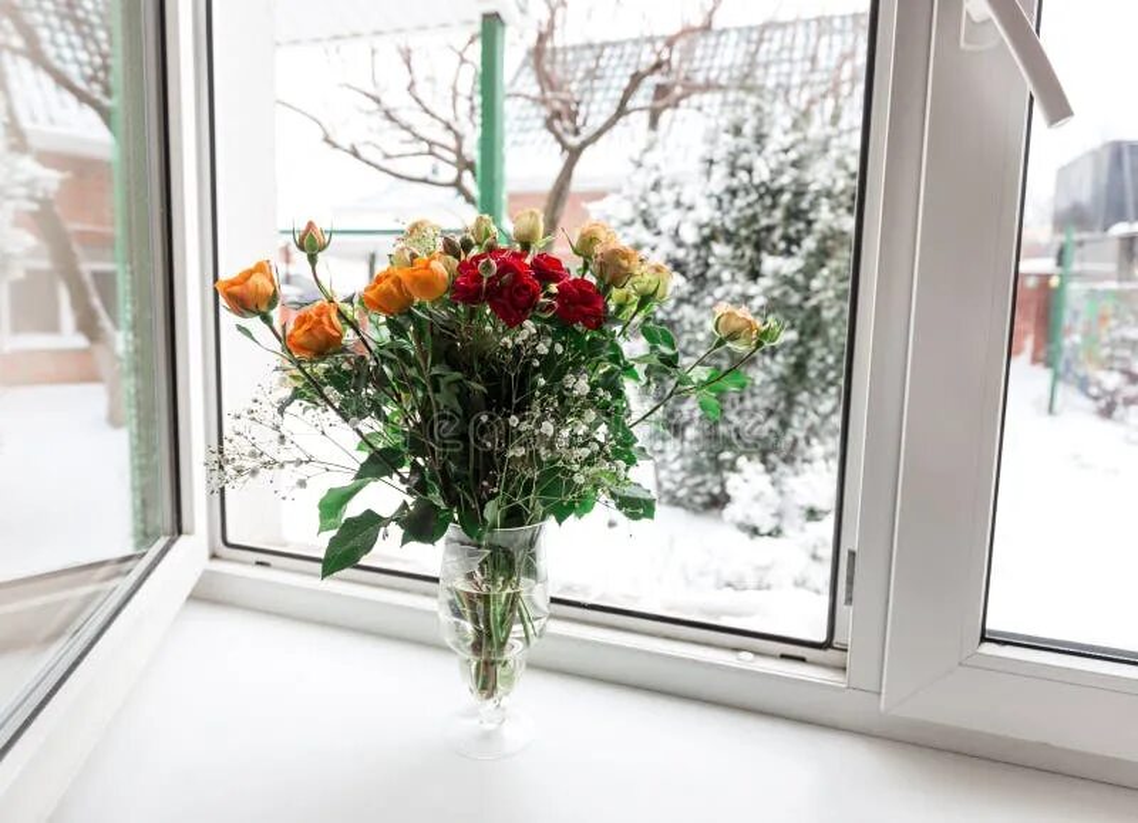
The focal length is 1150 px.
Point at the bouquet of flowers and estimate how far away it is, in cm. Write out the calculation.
Pixel: (484, 402)
Endpoints: (211, 458), (774, 343)
Apparent span = √((774 - 211)² + (458 - 343)²) = 575 px
Real span ≈ 55.3 cm
Distance = focal length · real span / apparent span = 1150 · 55.3 / 575 = 110.6 cm
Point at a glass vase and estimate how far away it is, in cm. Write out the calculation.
Pixel: (492, 630)
Endpoints: (487, 758), (495, 530)
Apparent span = √((495 - 487)² + (758 - 530)²) = 228 px
Real span ≈ 23.3 cm
Distance = focal length · real span / apparent span = 1150 · 23.3 / 228 = 117.5 cm
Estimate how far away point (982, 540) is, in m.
1.17
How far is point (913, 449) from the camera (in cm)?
117.4
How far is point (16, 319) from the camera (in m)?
1.08
